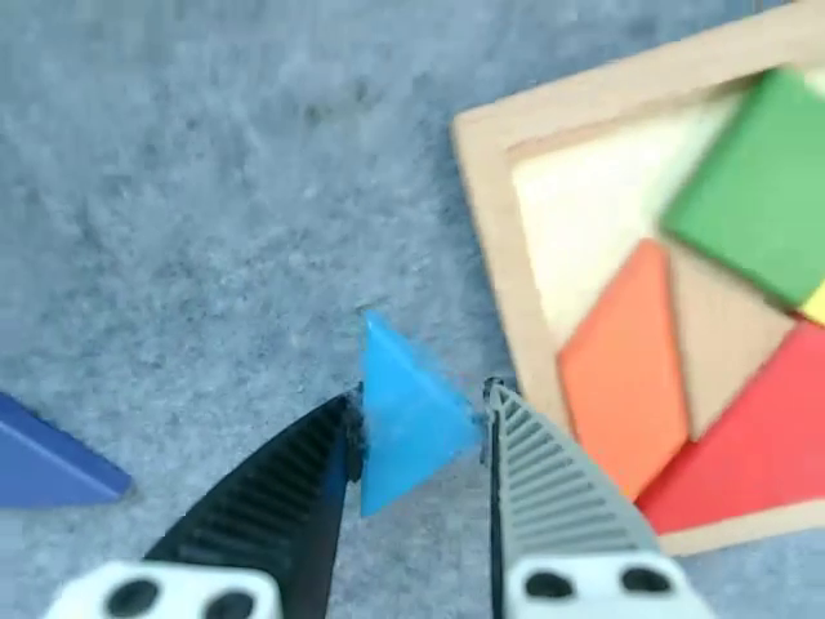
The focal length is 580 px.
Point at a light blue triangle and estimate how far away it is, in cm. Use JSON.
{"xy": [393, 374], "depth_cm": 12.3}
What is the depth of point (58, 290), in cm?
14.0
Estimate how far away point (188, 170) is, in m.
0.13
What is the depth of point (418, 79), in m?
0.12
